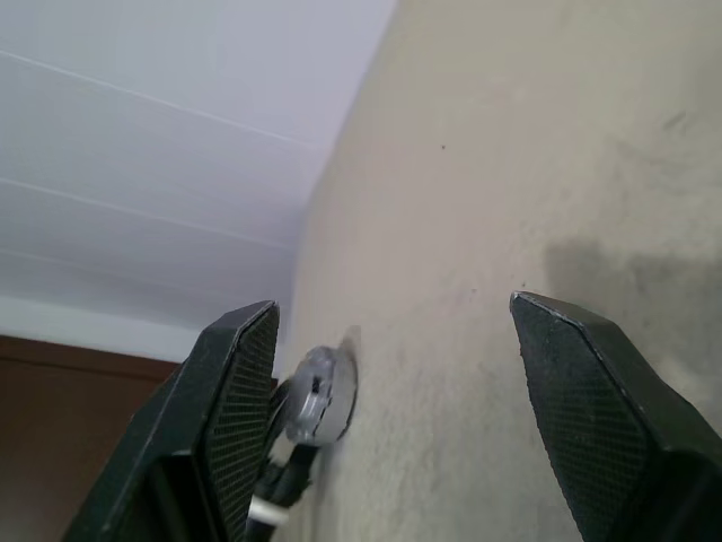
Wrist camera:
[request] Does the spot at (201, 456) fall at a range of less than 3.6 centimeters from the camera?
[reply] no
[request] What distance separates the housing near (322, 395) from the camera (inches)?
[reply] The depth is 14.5 inches.
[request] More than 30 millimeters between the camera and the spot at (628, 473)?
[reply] yes
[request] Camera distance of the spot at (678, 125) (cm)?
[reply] It's about 13.4 centimeters away.
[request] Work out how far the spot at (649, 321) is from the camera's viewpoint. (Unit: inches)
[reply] The depth is 5.0 inches.
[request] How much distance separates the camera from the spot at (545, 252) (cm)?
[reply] Maybe 17.9 centimeters.
